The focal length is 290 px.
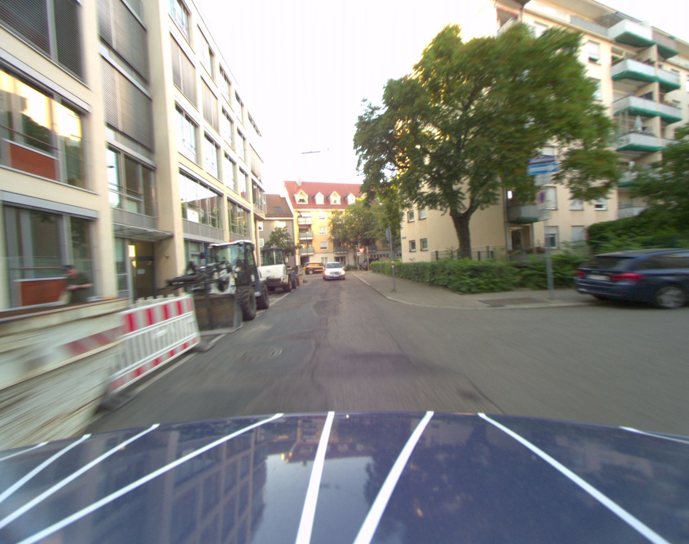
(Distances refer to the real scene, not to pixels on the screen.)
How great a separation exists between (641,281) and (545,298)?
9.36 feet

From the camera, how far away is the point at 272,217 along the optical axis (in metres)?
51.6

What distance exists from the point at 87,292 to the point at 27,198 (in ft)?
8.26

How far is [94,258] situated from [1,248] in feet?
7.54

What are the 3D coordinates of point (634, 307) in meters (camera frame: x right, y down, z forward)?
(7.96, 0.98, 8.44)

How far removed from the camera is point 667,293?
733 centimetres

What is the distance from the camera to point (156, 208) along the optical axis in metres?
13.2

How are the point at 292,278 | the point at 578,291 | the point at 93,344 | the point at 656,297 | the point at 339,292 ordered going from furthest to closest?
1. the point at 292,278
2. the point at 339,292
3. the point at 578,291
4. the point at 656,297
5. the point at 93,344

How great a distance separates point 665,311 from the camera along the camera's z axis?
728cm

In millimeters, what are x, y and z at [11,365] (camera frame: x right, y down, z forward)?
(-2392, 668, 2003)

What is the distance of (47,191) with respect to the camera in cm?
692

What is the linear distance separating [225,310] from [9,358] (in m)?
5.45

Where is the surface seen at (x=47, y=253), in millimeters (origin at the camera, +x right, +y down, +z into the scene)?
(-9075, -581, 8514)

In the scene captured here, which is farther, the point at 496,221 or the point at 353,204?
the point at 353,204

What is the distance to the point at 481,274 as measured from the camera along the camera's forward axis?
36.8 ft

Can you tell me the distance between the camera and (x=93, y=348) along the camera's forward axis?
2.80m

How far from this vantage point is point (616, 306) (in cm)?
859

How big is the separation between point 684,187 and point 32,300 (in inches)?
965

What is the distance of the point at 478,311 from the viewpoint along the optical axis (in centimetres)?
906

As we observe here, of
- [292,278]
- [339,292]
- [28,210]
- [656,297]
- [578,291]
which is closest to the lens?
[28,210]

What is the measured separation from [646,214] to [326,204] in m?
45.7

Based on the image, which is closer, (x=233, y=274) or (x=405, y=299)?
(x=233, y=274)

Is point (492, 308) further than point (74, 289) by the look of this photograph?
Yes
